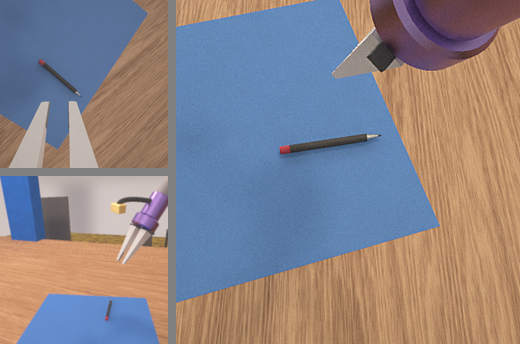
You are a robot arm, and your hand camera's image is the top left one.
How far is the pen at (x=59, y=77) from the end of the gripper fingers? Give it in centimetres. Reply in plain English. approx 17.2 centimetres
